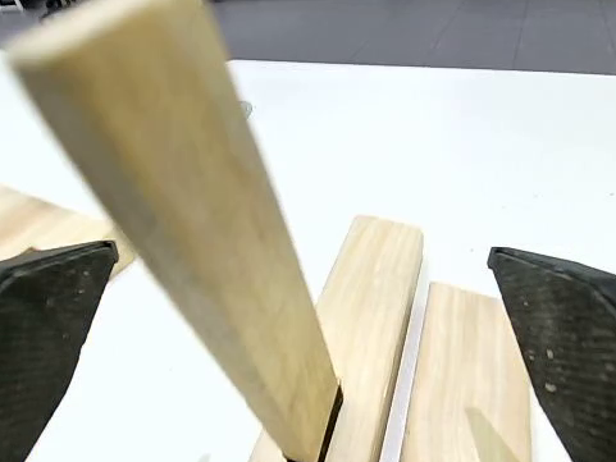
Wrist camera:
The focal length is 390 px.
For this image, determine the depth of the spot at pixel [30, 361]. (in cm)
~6.7 cm
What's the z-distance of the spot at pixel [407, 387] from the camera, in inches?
~5.8 in
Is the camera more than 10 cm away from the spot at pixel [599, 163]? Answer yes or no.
yes
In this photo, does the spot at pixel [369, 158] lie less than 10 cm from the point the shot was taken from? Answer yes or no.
no
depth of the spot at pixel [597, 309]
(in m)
~0.063 m
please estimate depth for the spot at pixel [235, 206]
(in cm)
~6.4 cm
